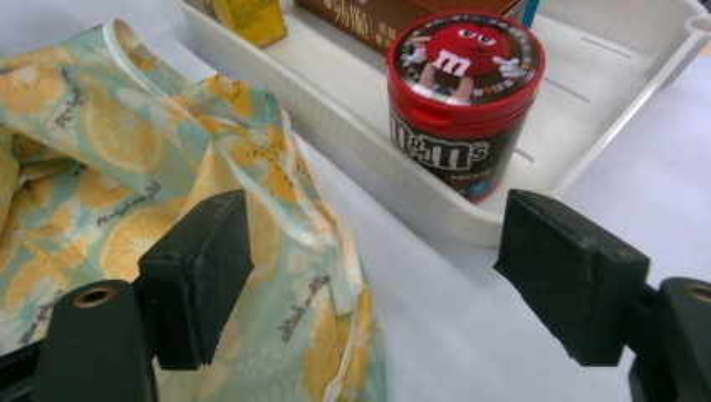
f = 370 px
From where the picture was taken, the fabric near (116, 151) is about 18.4 centimetres away.
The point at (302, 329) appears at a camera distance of 12.4 centimetres.
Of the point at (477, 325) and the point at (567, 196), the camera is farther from the point at (567, 196).
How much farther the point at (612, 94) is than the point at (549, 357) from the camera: 7.0 centimetres.
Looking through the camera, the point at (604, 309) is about 6.7 centimetres away.
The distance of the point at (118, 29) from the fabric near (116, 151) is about 8.2 centimetres.
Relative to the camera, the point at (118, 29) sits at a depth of 21.1 centimetres.
